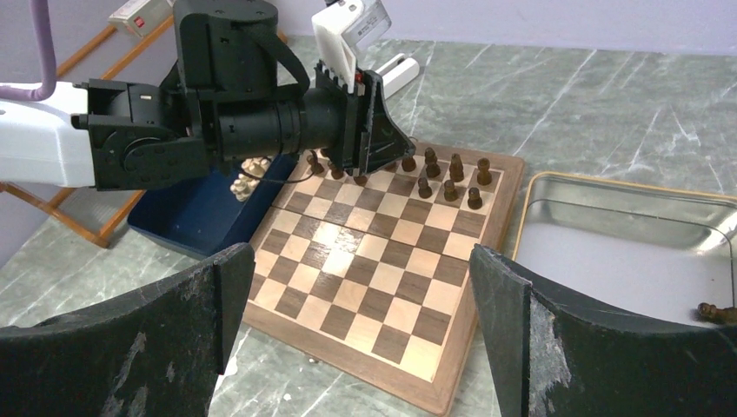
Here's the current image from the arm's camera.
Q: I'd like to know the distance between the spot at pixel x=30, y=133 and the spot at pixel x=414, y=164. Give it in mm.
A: 352
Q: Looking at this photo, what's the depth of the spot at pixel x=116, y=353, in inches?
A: 2.8
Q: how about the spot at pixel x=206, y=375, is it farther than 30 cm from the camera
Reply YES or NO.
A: NO
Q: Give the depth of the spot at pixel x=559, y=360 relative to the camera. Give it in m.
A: 0.078
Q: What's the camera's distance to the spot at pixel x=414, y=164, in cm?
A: 46.6
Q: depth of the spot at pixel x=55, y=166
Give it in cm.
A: 24.9
